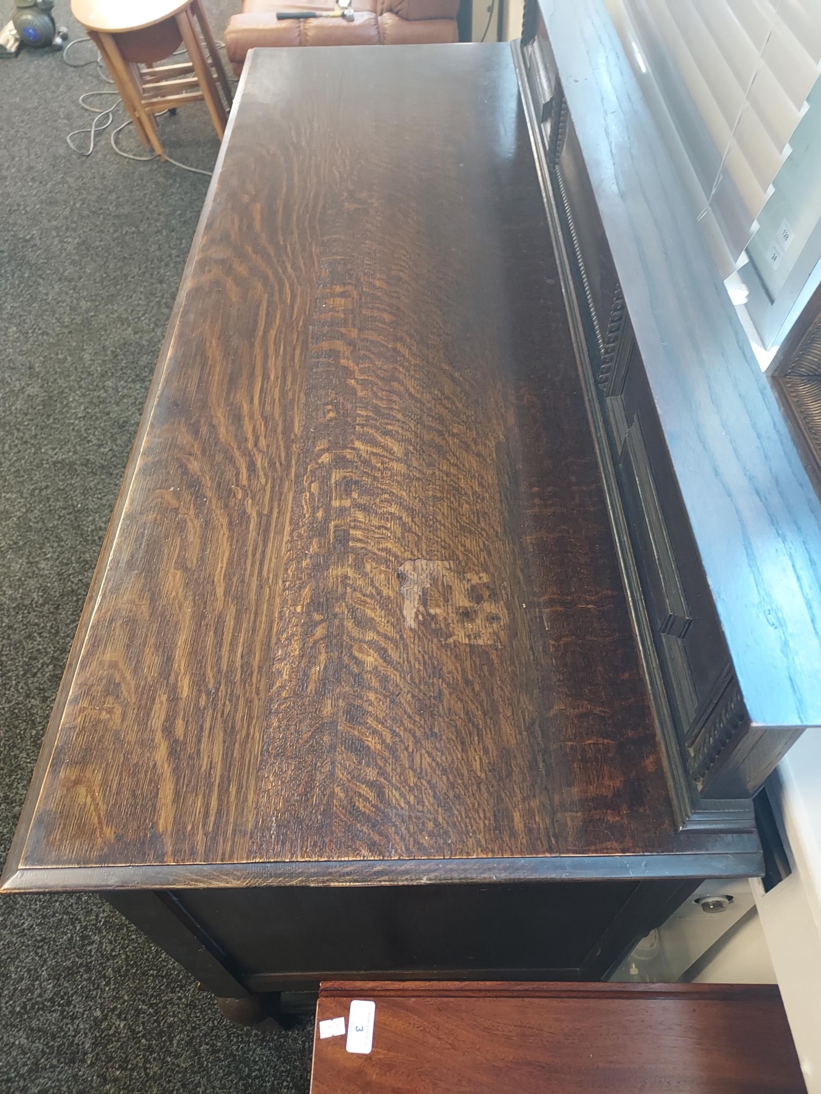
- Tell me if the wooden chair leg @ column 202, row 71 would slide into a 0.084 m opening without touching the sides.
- yep
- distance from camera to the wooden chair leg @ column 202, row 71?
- 2.45 m
